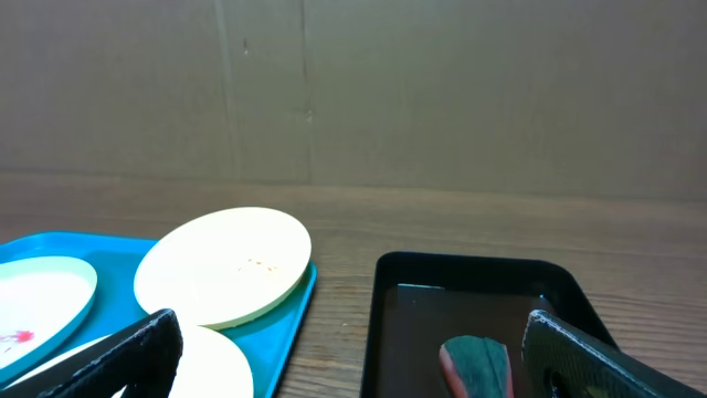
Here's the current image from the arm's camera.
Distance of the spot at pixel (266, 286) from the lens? 37.0 cm.
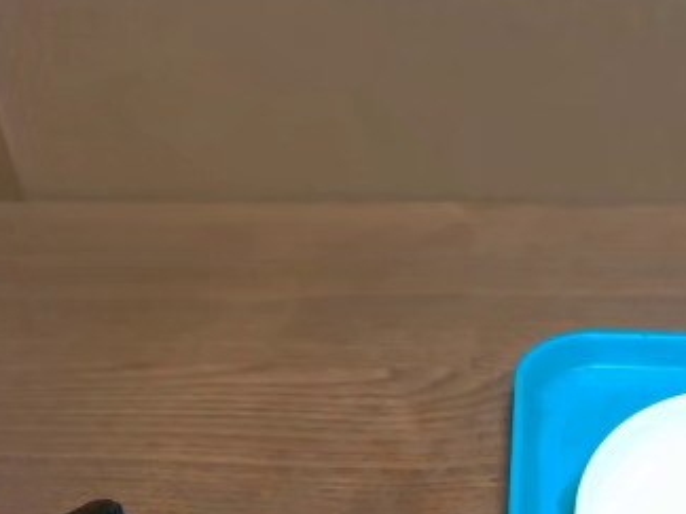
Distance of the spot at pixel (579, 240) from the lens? 51.4 cm.
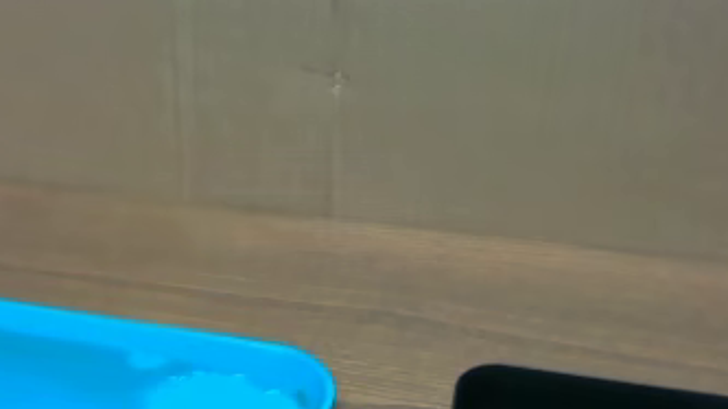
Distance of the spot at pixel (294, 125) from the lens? 63.5 cm.
